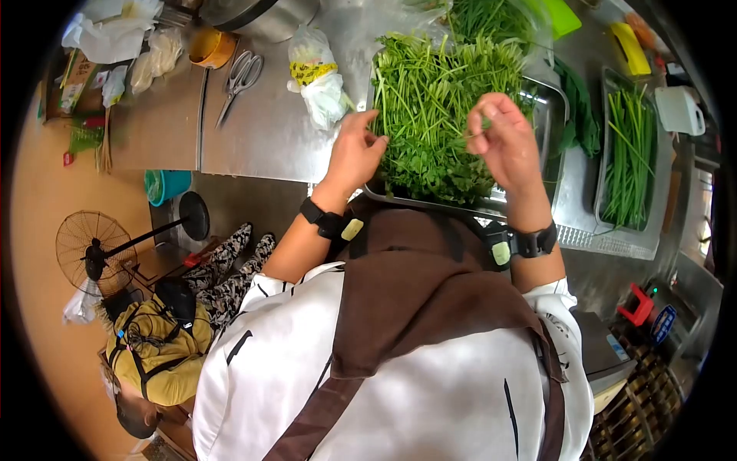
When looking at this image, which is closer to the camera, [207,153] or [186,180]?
[207,153]

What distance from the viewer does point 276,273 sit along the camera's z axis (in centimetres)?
30.3

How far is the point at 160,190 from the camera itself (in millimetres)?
1209

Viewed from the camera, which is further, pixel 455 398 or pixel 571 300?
pixel 571 300

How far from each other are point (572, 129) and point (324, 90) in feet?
1.588

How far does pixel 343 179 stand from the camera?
312 millimetres

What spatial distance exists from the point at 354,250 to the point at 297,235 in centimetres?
8.4

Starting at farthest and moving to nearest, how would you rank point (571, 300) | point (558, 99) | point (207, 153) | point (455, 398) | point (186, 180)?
1. point (186, 180)
2. point (207, 153)
3. point (558, 99)
4. point (571, 300)
5. point (455, 398)

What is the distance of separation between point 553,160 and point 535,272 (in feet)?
0.801

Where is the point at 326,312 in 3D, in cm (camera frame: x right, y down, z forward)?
(-3.2, 6.5, 16.2)

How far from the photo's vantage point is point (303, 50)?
34.7 cm

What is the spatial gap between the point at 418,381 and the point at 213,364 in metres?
0.148

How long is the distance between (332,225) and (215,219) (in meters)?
1.637

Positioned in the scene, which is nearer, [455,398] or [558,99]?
[455,398]

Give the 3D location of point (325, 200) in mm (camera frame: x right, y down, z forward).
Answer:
(-61, -30, 311)

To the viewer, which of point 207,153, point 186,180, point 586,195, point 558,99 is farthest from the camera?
point 186,180

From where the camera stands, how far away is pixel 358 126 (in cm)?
31.9

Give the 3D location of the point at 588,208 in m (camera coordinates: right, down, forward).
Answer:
(0.528, -0.036, 0.387)

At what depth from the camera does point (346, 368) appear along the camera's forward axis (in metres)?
0.135

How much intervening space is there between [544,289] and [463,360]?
0.663ft

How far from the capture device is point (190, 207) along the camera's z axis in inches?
60.05

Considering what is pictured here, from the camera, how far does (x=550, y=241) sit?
239mm

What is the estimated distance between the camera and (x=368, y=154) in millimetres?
319
